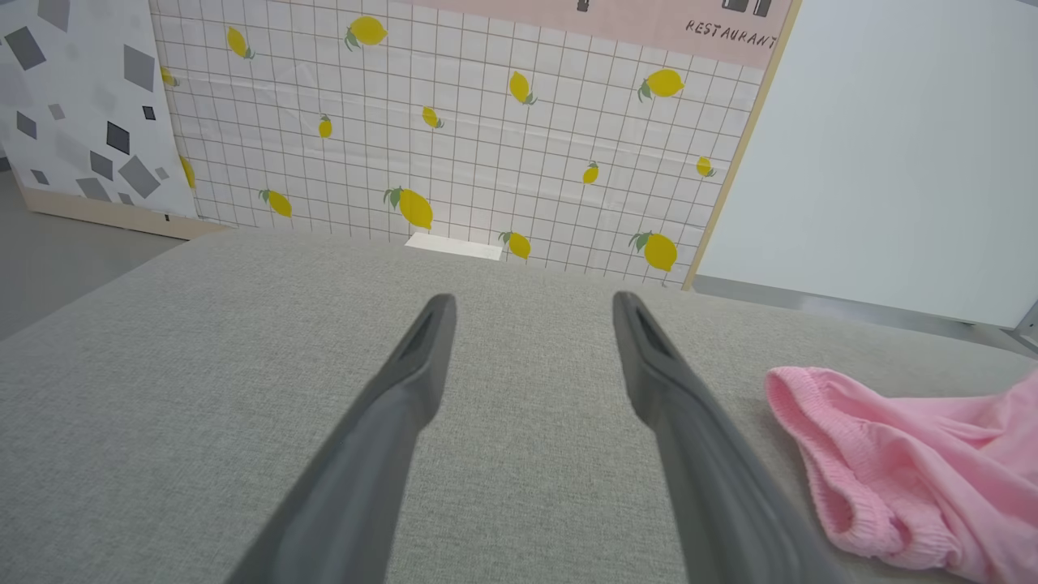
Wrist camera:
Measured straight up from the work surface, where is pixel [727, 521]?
It's 14 centimeters up.
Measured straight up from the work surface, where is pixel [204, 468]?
Its height is 0 centimeters.
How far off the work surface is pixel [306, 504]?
Its height is 14 centimeters.
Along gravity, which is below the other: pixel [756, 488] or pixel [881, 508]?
Pixel [881, 508] is lower.
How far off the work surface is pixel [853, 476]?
Its height is 3 centimeters.
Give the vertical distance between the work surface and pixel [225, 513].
It's 0 centimeters up.
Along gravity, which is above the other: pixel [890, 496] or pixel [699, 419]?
Pixel [699, 419] is higher.
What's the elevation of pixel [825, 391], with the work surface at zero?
Its height is 4 centimeters.
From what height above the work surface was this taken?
It's 20 centimeters up.
